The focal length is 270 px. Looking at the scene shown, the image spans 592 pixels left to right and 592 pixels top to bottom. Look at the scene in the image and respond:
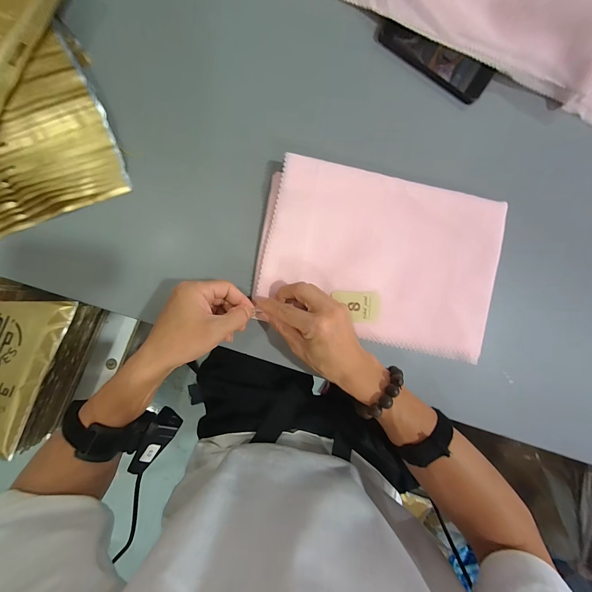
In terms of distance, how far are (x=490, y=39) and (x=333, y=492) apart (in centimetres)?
60.9

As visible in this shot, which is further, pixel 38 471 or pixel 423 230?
pixel 423 230

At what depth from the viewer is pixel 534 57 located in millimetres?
355

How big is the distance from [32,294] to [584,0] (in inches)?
31.64

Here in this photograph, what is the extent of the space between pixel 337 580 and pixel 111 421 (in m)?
0.248

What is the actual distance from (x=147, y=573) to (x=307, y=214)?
0.359 metres

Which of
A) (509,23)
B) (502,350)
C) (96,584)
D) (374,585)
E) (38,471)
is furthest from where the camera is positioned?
(502,350)

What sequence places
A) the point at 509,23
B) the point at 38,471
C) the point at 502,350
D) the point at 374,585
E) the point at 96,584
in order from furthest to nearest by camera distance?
the point at 502,350 → the point at 509,23 → the point at 38,471 → the point at 374,585 → the point at 96,584

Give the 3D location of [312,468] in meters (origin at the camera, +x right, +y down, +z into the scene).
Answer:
(0.022, 0.219, 0.338)

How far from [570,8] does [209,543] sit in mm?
719

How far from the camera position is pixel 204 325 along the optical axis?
27.1 centimetres

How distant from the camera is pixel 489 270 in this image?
0.354 meters

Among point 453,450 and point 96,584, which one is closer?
point 96,584

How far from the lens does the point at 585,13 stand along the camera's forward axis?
330 mm

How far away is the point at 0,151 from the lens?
0.304 meters

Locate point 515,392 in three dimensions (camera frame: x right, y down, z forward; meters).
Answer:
(0.517, 0.226, 0.625)

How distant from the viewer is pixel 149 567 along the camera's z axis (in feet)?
0.660

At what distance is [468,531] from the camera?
27.4 centimetres

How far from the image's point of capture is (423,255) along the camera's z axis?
35.7 cm

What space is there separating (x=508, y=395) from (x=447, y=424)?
1.620ft

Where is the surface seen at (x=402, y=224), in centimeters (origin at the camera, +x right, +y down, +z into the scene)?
(14.1, -9.5, 35.2)

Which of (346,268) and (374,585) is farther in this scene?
(346,268)

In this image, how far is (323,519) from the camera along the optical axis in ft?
0.885
